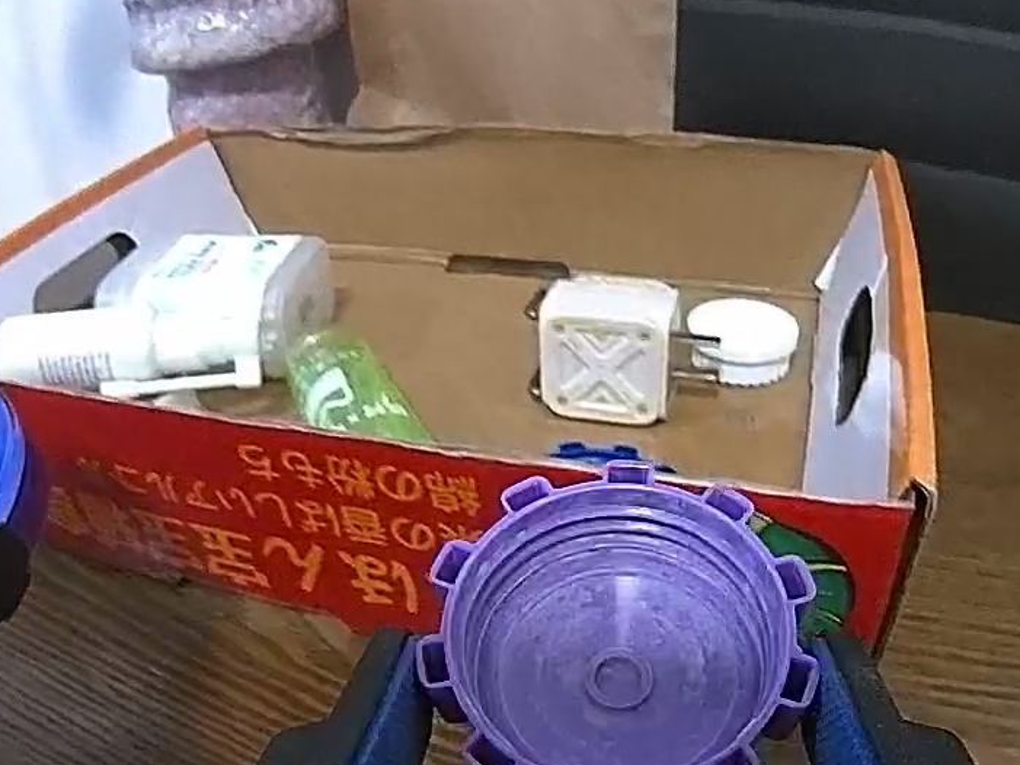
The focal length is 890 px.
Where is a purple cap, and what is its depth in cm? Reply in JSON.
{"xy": [617, 655], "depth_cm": 12.0}
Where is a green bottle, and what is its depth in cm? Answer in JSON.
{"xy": [342, 386], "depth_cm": 26.2}
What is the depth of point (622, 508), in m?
0.129
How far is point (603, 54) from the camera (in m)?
0.406
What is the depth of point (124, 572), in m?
0.240
